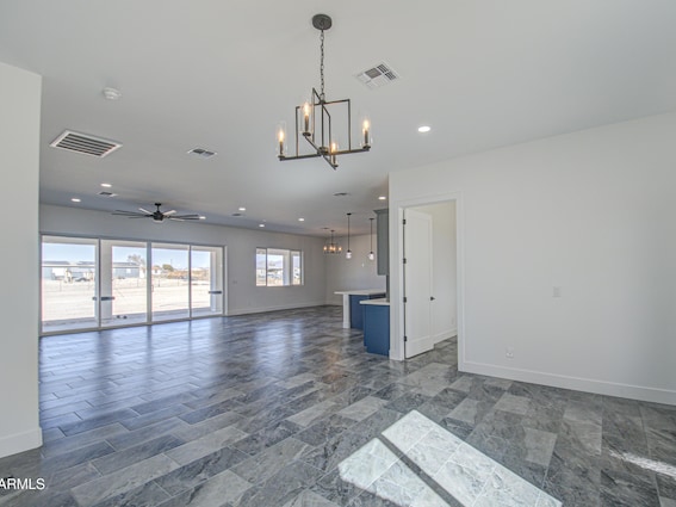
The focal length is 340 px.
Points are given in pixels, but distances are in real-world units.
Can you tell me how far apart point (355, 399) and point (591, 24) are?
151 inches

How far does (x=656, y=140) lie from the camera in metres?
3.58

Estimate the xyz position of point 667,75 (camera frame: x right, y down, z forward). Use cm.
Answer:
(276, -149, 284)

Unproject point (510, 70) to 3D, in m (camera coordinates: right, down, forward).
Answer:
(1.40, -1.48, 2.77)

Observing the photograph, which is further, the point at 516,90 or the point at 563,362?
the point at 563,362

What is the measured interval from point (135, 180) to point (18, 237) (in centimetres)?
360

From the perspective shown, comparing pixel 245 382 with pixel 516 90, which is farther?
pixel 245 382

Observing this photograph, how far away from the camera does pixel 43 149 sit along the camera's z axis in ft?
14.8

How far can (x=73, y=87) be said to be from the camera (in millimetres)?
3040

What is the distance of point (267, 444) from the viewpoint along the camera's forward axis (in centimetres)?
287

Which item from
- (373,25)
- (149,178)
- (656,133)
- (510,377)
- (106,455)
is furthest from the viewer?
(149,178)

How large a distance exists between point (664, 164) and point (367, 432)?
13.3 ft

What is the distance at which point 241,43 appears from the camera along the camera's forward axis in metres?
2.44

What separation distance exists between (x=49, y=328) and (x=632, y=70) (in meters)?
11.5

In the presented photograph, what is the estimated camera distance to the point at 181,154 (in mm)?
4743

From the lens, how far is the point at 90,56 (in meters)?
2.61

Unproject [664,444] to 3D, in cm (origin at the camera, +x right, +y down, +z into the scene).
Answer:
(265, 155, 275)

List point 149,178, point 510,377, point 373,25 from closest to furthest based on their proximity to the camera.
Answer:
point 373,25, point 510,377, point 149,178

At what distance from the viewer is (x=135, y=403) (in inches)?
151

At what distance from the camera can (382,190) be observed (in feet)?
22.2

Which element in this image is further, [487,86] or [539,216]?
[539,216]

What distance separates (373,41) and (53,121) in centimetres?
352

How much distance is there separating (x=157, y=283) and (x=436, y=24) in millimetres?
10029
